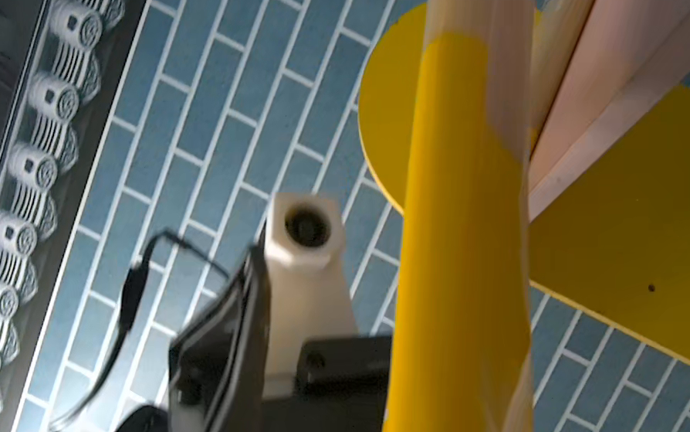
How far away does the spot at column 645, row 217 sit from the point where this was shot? About 15.4 inches.
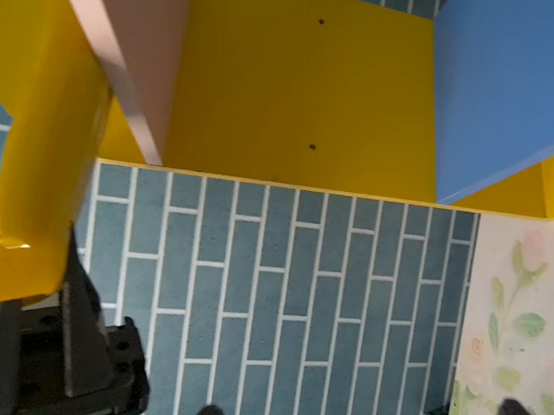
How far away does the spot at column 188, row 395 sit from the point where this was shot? About 23.8 inches.
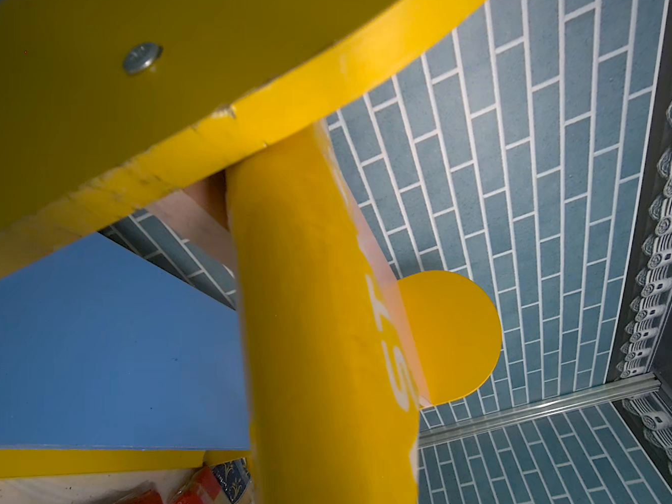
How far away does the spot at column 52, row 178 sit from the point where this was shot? About 3.5 inches.
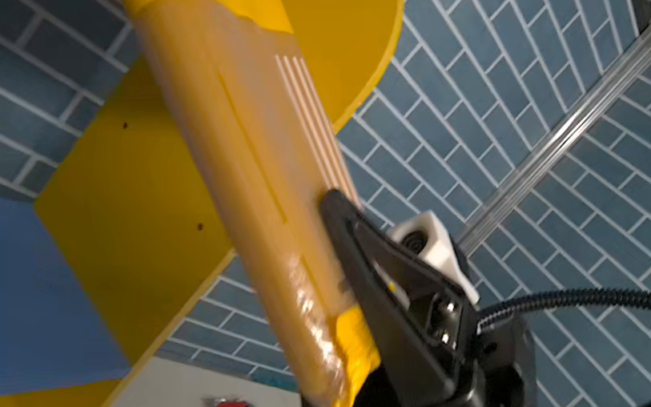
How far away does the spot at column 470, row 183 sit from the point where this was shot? About 35.7 inches.
